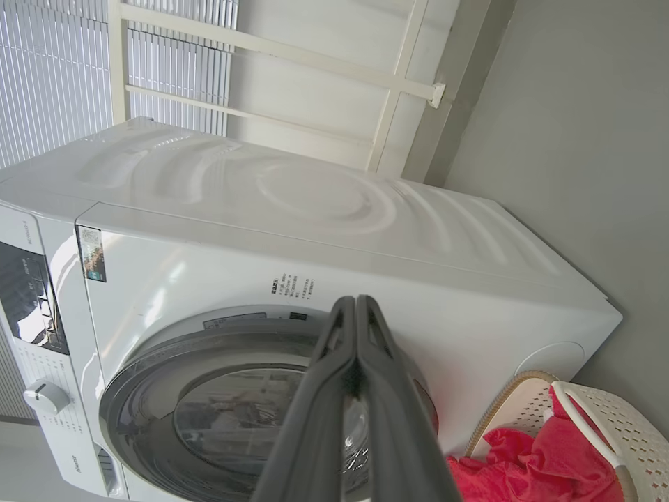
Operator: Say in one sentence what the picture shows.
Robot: The picture shows a gripper in front of a white front-loading washing machine, with a basket of red fabric beside it.
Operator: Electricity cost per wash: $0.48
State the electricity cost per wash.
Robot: $0.48
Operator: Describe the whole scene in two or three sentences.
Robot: A white front-loading washing machine appears tilted on its side in the view, with a round dark glass door, a dial and a display panel. A light-coloured basket holding red fabric sits near the bottom right, next to a grey floor. Dark gripper fingers reach in from the bottom, and pale railings are visible at the top.
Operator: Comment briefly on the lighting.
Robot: Bright, with reflections on the shiny surfaces.
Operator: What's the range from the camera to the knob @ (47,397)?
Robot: roughly 46.7 cm
